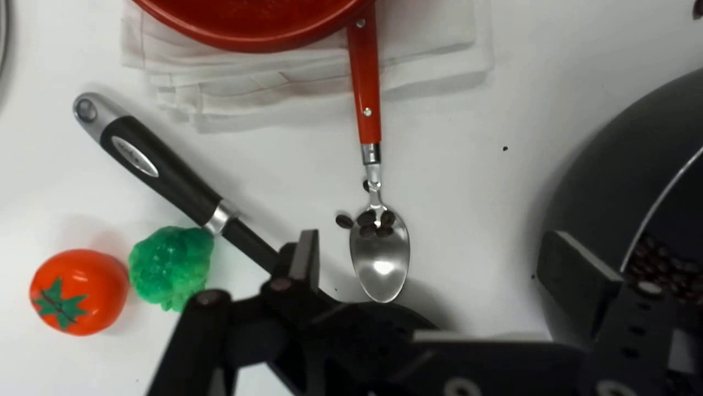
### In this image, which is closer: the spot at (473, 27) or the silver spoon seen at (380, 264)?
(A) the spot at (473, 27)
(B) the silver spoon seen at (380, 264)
(A) the spot at (473, 27)

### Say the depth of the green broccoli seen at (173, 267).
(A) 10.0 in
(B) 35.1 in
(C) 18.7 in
(A) 10.0 in

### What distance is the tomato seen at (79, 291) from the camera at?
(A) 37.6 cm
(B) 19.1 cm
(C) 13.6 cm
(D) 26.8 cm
(D) 26.8 cm

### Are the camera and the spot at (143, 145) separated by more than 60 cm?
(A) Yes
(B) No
(B) No

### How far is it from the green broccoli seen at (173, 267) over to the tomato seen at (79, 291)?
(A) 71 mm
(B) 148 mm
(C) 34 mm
(A) 71 mm

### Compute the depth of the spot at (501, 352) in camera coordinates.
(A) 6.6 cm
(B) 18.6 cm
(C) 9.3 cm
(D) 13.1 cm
(C) 9.3 cm

